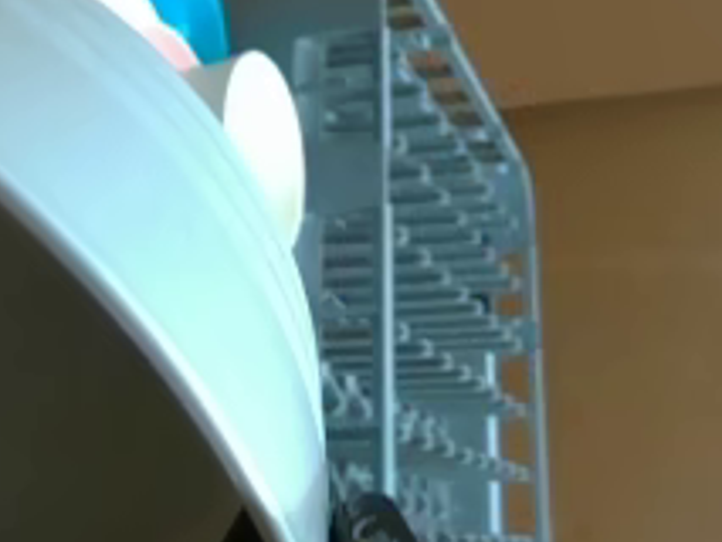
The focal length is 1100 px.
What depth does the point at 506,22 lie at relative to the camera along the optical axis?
995 mm

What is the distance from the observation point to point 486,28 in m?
1.008

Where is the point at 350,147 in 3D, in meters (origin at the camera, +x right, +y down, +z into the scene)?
(-0.006, -0.063, 0.556)

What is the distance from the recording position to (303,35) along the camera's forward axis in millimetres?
574

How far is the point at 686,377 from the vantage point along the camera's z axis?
1.142m

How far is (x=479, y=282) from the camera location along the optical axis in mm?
835

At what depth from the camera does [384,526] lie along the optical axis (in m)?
0.086

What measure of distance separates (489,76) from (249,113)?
0.748 metres

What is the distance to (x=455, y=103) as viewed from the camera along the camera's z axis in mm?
830

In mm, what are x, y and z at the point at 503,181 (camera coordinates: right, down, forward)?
(115, -74, 899)

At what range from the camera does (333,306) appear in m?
0.540

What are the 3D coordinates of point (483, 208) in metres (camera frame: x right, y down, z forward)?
(0.095, -0.051, 0.868)

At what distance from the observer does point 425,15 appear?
689 mm
